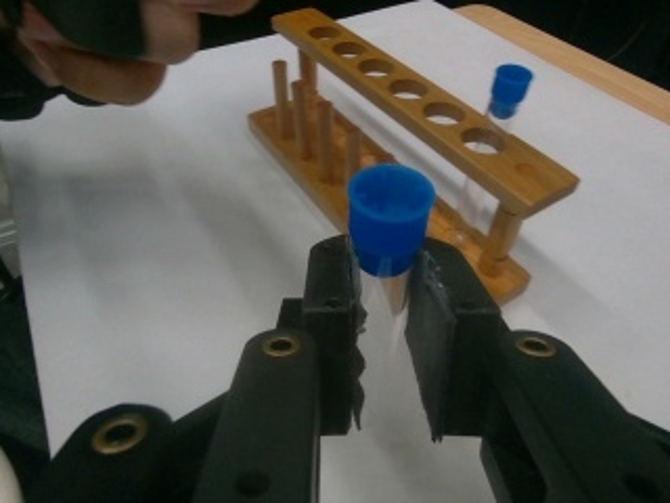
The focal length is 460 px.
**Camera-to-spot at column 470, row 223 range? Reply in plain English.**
The depth is 0.270 m.

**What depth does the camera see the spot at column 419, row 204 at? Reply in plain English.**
The spot at column 419, row 204 sits about 0.073 m away.

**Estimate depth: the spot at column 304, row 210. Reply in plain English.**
Approximately 0.316 m.

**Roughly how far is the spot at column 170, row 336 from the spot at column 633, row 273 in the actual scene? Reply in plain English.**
They're about 0.280 m apart.

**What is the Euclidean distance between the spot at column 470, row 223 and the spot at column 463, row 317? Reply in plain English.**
Around 0.207 m, point to point.

